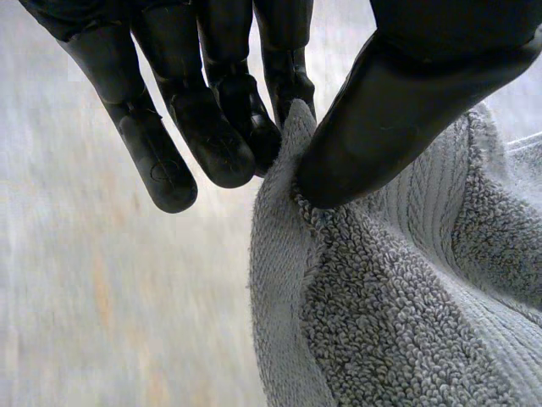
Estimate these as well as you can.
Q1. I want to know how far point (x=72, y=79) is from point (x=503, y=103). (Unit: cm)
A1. 70.4 cm.

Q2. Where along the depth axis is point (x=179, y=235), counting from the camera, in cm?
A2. 53.2 cm.

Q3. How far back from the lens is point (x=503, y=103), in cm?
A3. 45.7 cm.

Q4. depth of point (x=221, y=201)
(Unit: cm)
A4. 56.5 cm.

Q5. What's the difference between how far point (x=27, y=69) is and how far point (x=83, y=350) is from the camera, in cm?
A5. 14.3 cm.

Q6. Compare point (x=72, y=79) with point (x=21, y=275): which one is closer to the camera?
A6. Point (x=21, y=275).

